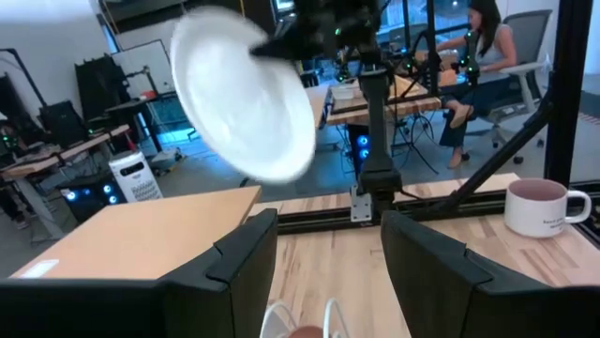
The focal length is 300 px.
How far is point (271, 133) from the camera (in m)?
0.425
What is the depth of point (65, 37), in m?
3.998
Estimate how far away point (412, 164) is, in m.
2.965
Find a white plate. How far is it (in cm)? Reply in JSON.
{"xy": [240, 92], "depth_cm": 41.8}
